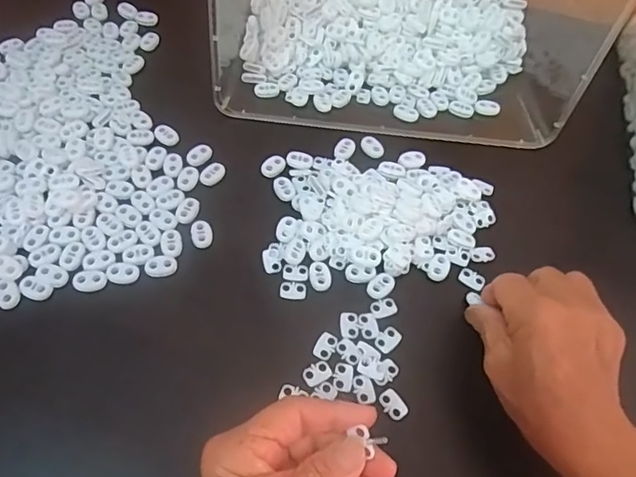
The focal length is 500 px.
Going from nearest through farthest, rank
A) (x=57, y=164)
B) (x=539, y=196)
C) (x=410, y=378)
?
(x=410, y=378), (x=57, y=164), (x=539, y=196)

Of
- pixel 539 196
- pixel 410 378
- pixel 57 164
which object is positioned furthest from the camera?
pixel 539 196

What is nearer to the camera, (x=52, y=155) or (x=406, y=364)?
(x=406, y=364)

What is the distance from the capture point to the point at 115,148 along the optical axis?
0.401 m

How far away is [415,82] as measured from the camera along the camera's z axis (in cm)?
47.2

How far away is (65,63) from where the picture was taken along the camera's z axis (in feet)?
1.461

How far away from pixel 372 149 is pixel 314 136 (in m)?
0.051

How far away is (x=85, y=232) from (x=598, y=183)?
16.64 inches

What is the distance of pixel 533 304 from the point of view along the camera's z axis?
0.292 meters

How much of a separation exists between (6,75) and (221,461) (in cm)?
39.1

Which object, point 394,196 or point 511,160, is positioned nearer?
point 394,196

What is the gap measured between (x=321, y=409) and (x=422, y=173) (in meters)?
0.232

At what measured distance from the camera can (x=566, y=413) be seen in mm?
269

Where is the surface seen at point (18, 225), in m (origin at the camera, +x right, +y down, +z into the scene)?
(-0.220, -0.010, 0.355)

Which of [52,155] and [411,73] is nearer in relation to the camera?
[52,155]

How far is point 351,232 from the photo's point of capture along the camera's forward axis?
1.234ft

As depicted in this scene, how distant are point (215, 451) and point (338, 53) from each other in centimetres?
36.8

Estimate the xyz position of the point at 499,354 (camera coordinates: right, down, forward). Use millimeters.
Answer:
(106, 68, 302)

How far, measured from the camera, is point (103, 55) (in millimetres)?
459

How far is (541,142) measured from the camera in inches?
17.86

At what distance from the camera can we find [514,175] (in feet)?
1.443

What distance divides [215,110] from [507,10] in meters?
0.294

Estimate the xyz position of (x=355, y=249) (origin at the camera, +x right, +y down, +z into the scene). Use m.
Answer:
(0.027, 0.008, 0.373)
